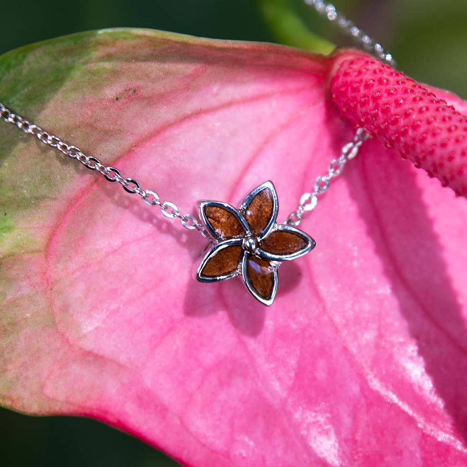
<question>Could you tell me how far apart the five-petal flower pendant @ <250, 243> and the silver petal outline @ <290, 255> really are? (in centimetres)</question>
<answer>0.5 centimetres</answer>
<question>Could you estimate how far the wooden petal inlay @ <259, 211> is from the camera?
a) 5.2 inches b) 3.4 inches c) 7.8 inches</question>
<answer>b</answer>
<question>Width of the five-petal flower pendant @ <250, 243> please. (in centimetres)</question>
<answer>1.1 centimetres</answer>
